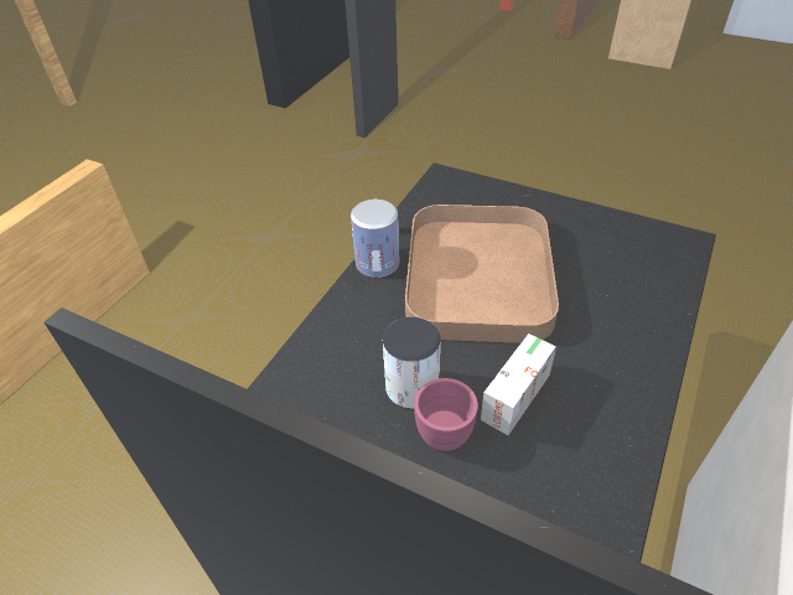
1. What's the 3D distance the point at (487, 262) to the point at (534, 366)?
roughly 27.8 cm
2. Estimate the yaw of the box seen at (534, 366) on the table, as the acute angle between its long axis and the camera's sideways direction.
roughly 54 degrees
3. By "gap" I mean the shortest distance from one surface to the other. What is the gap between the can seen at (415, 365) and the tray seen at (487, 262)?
roughly 5.7 cm
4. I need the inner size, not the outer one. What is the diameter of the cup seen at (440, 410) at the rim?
roughly 6.9 cm
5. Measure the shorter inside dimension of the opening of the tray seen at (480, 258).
roughly 22.3 cm
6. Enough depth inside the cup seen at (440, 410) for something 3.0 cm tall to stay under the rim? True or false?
true
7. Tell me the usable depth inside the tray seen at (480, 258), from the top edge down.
roughly 3.7 cm
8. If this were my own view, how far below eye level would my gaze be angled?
roughly 45 degrees
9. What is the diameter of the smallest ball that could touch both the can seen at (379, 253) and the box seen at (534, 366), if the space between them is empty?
roughly 26.7 cm
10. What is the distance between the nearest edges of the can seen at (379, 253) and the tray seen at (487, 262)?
roughly 1.9 cm
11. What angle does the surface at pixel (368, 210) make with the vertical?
roughly 90 degrees
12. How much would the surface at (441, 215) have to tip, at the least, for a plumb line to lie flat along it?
roughly 1 degree
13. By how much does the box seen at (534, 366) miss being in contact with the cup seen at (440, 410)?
roughly 1.1 cm
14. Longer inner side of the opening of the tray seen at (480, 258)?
roughly 27.6 cm
